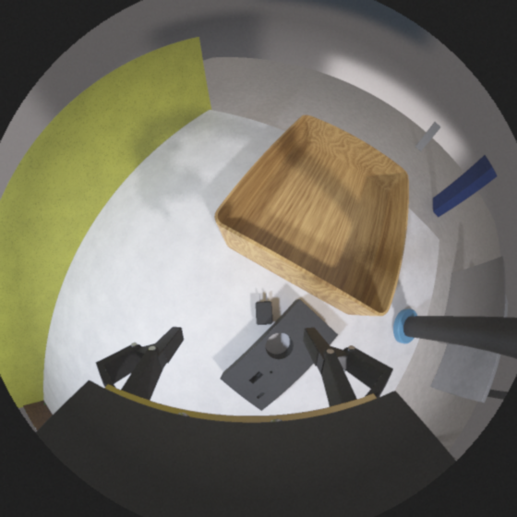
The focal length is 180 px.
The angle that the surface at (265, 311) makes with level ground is 0 deg.
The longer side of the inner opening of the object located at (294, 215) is 15 inches.
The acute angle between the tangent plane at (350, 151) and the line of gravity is 0 deg.
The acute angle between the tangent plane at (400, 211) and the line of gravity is 0 deg.
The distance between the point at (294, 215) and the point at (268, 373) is 13 inches.
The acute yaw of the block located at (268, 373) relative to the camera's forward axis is 40 deg.
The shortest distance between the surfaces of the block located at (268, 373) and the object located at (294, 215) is 1 inch.
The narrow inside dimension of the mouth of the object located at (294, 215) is 13 inches.
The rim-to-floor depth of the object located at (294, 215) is 4 inches.
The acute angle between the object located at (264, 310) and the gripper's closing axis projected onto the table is 88 deg.
